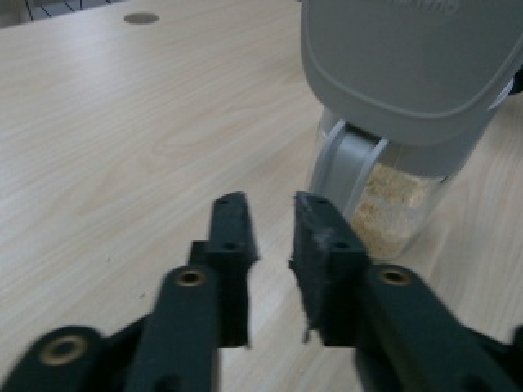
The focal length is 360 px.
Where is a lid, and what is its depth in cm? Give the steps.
Pixel: (414, 61)
Endpoints: (306, 72), (514, 72)
Size in pixels = 514 − 306 = 208 px
Actual size ≈ 7.0 cm
Distance from the camera = focal length × actual size / size in pixels = 360 × 7.0 / 208 = 12.1 cm
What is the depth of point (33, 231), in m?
0.212
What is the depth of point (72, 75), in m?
0.354
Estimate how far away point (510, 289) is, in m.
0.204
